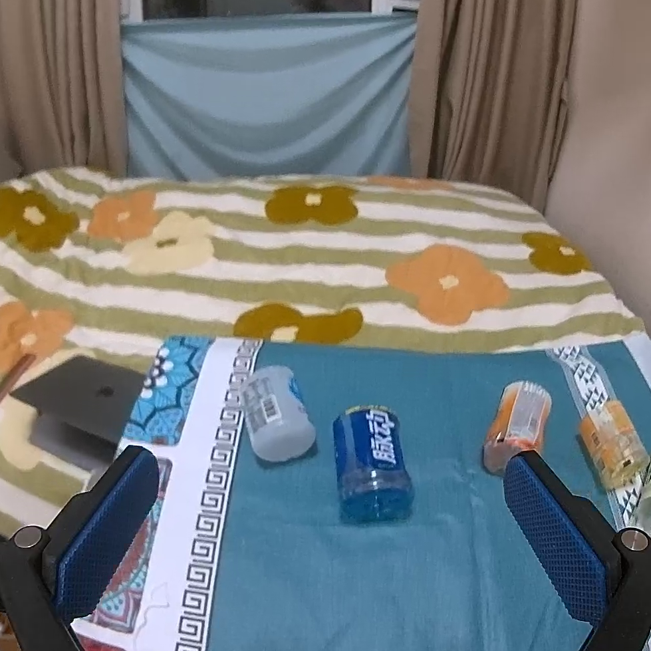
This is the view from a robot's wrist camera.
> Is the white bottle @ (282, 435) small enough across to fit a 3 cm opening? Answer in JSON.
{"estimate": false}
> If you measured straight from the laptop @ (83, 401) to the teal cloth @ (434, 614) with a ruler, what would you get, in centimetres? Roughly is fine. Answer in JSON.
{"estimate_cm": 57}
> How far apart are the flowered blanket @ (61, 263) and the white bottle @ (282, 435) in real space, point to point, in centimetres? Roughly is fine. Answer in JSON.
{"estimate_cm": 92}
